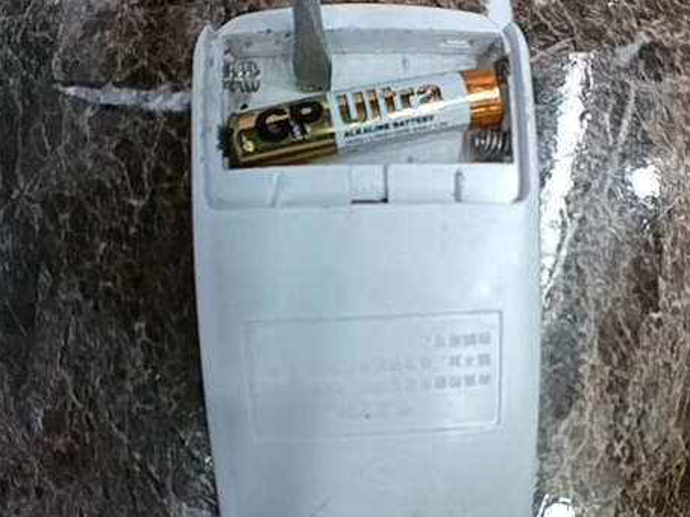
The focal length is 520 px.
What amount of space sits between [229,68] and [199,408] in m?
0.06

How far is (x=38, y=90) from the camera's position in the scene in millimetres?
93

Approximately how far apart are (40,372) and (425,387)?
3.11 inches

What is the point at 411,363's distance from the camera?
0.07 metres

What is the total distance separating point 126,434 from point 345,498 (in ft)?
0.16

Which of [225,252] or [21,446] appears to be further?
[21,446]

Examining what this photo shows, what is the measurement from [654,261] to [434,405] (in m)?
0.06

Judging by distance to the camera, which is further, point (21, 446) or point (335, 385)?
point (21, 446)

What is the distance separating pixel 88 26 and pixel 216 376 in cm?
7.6

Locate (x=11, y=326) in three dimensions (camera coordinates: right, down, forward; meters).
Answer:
(-0.071, 0.013, 0.094)

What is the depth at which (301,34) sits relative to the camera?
0.246 feet

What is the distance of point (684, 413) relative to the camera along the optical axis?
9.1cm

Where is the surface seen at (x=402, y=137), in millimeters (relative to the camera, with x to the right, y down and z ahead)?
(9, -19, 81)

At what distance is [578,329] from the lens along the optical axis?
9.1cm

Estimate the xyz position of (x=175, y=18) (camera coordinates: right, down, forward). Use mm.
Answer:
(-34, -47, 92)

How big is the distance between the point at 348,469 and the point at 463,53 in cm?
6.8

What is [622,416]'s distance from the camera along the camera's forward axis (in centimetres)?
9.2

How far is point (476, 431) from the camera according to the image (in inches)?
2.88

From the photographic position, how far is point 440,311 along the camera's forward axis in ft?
0.24

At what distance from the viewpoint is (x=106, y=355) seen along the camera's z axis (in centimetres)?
9.4

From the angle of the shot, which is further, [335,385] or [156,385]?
[156,385]
